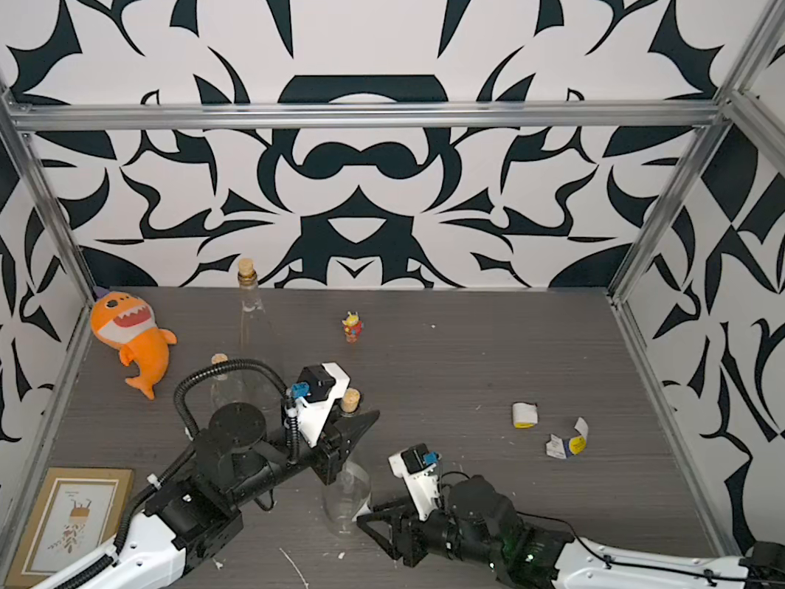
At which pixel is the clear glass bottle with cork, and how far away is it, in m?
(250, 342), 0.906 m
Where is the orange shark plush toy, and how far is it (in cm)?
(143, 345), 106.3 cm
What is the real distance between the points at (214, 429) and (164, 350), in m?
0.58
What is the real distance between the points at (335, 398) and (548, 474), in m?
0.54
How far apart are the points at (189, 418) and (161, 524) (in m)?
0.11
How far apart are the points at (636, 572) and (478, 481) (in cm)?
17.8
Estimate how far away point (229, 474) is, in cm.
55.6
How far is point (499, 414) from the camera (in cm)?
103.7
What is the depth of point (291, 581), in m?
0.85
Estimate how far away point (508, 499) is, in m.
0.63
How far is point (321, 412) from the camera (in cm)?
59.8
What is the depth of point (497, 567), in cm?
64.4
